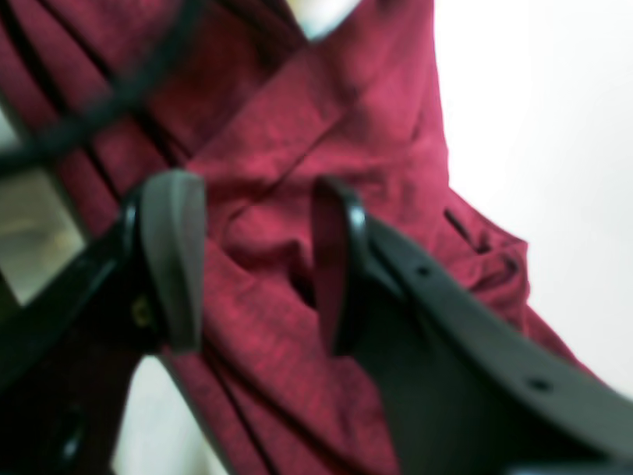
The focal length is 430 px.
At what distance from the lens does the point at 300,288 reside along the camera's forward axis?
193 mm

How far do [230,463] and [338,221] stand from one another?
0.138m

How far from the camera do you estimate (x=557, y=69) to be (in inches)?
9.81

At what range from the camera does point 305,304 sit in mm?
191

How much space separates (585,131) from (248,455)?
23.1 centimetres

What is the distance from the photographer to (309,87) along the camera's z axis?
8.09 inches

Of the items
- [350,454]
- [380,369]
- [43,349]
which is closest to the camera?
[43,349]

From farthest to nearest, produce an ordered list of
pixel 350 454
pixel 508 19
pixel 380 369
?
pixel 508 19, pixel 350 454, pixel 380 369

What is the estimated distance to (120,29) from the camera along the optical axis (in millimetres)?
207

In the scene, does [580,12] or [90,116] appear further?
[580,12]

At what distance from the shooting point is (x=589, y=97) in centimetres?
24.8

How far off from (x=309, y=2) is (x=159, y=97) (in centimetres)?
10.0

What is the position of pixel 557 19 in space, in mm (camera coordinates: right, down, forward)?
(132, -122, 258)

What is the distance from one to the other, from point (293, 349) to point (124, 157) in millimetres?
120

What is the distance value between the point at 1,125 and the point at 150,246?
0.179 meters

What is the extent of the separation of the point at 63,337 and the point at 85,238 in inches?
5.87

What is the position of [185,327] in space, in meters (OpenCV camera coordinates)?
(-0.030, 0.020, 0.093)

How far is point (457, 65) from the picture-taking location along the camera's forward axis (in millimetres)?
240

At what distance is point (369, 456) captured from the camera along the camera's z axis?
17.8 cm

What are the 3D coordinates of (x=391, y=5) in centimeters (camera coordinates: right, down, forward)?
(3.7, -11.7, 22.4)

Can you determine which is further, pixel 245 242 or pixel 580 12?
pixel 580 12

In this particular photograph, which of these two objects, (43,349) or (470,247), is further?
(470,247)

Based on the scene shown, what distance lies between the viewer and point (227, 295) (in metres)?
0.182
